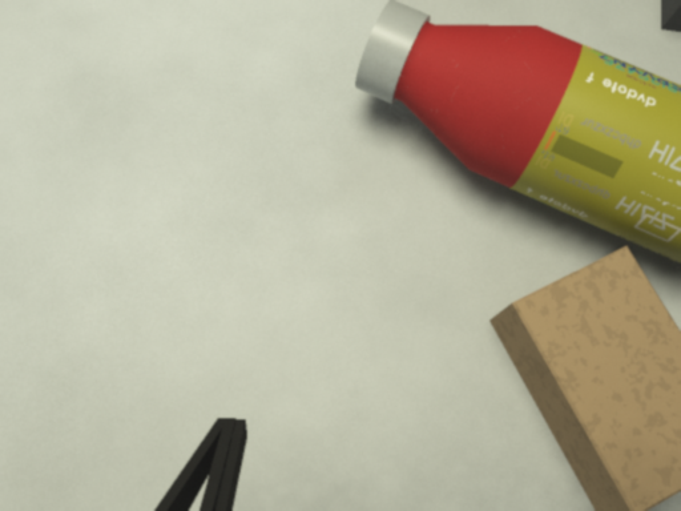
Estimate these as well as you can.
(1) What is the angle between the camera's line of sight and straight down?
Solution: 17 deg
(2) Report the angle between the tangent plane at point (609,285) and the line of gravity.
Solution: 90 deg
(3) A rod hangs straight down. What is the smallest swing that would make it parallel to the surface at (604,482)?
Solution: 0 deg
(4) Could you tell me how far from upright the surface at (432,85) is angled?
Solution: 38 deg
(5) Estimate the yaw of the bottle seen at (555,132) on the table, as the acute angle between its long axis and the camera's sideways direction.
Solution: 25 deg
